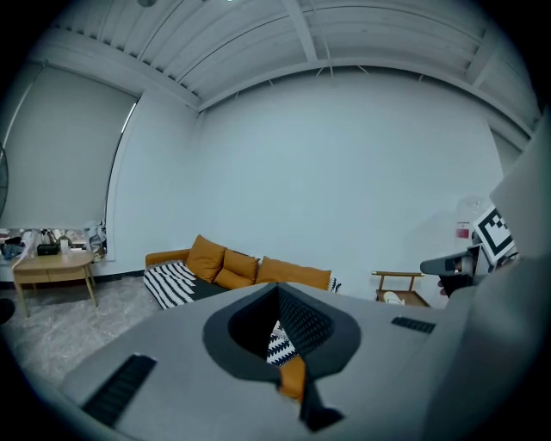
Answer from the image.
Find a sofa. Give the pixel, then the depth in millimeters. -> column 293, row 274, 843 millimeters
